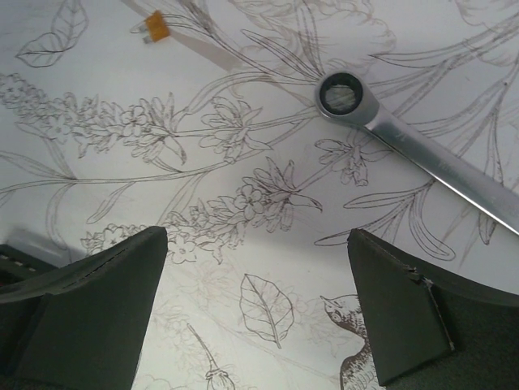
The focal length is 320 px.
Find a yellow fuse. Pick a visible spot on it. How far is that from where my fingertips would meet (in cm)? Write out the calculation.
Where the fingertips would meet: at (249, 235), depth ≈ 14.9 cm
Yellow fuse: at (154, 24), depth ≈ 22.3 cm
Forward = object depth - fingertip depth = 22.3 - 14.9 = 7.4 cm
Right of the fingertips ≈ -7.0 cm
Down from the fingertips ≈ -13.9 cm
Straight-line distance = √(forward² + right² + down²) = √(7.4² + (-7.0)² + (-13.9)²) = 17.2 cm
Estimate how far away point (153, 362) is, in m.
0.216
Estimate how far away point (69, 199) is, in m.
0.231
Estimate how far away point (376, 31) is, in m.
0.200
